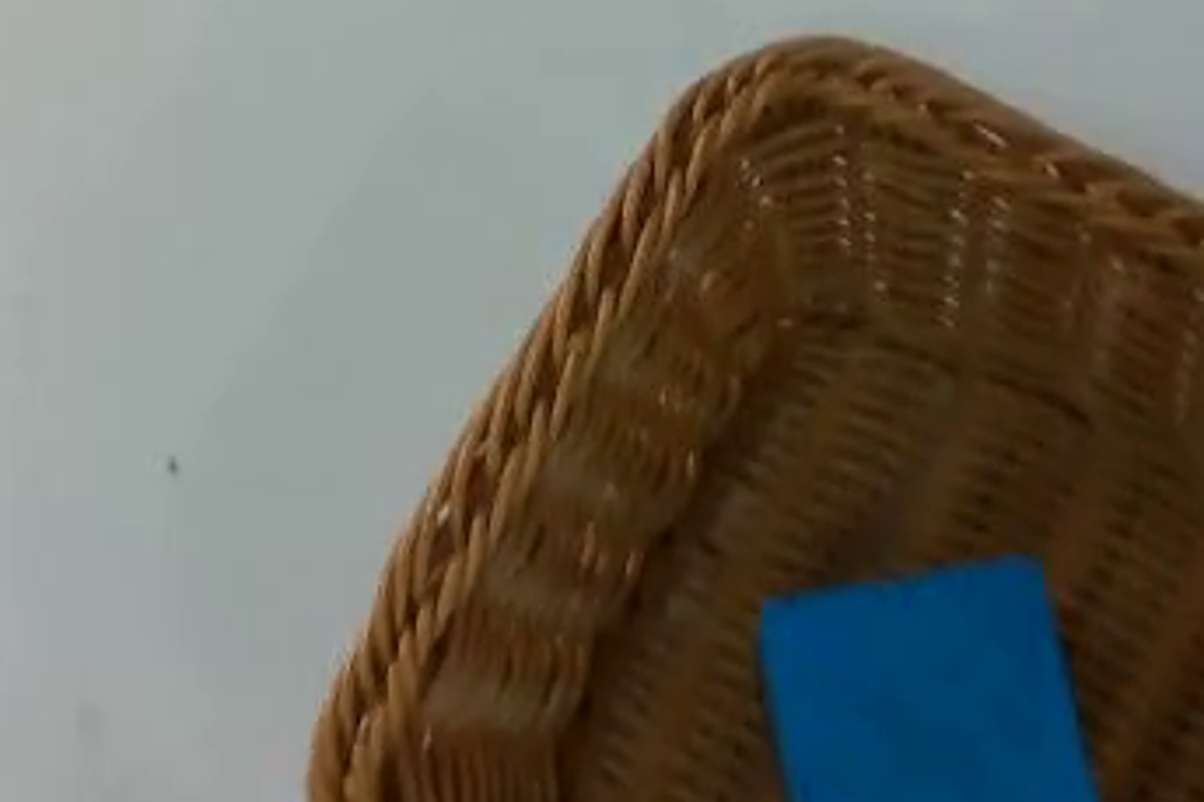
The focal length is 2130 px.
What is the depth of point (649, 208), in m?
0.402
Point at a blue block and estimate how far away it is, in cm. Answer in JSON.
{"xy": [918, 691], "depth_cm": 36.2}
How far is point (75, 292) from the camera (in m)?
0.480
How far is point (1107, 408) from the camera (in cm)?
43.5
